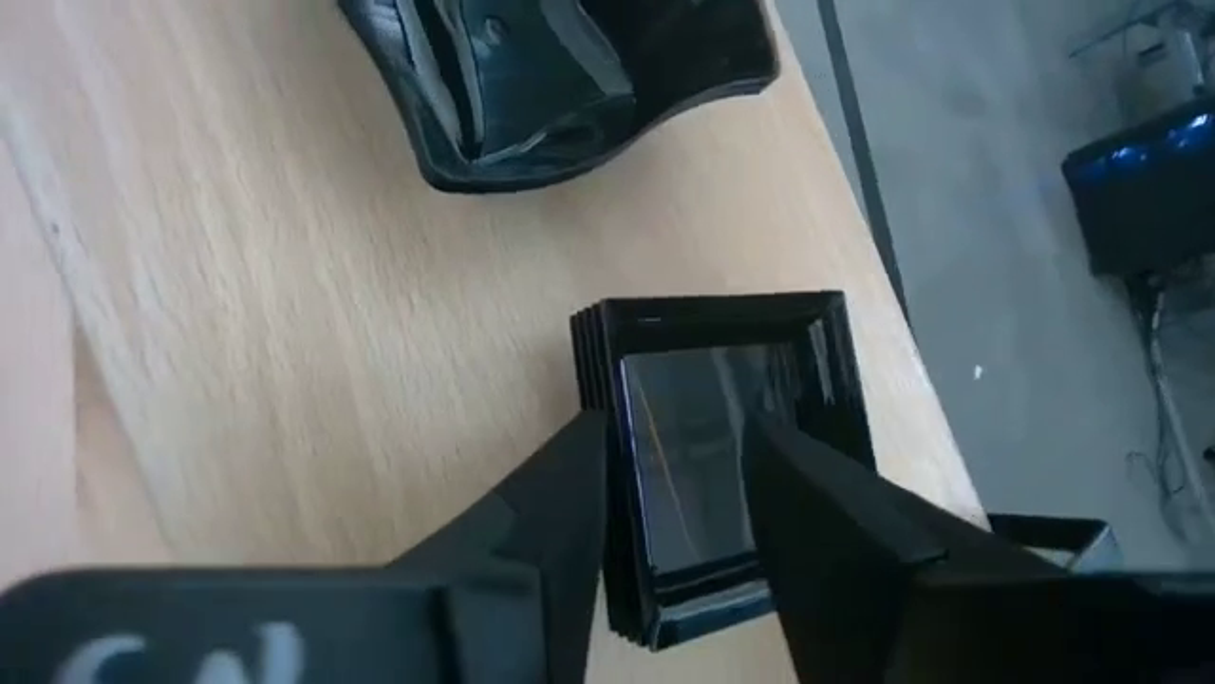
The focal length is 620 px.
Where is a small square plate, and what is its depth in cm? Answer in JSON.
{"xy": [722, 447], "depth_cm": 12.2}
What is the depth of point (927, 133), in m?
2.041
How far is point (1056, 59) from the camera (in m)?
2.524
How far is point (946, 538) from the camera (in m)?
0.063
